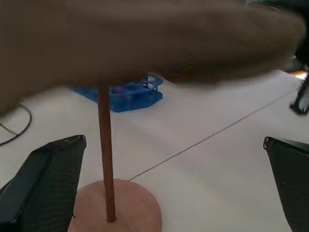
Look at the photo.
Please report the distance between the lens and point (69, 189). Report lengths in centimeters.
8cm.
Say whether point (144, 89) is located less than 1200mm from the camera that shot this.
Yep.
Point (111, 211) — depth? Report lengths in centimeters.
35cm.
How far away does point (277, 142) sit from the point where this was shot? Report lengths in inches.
4in.
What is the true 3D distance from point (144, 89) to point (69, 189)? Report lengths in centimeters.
53cm.
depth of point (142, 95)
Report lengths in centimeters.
61cm.
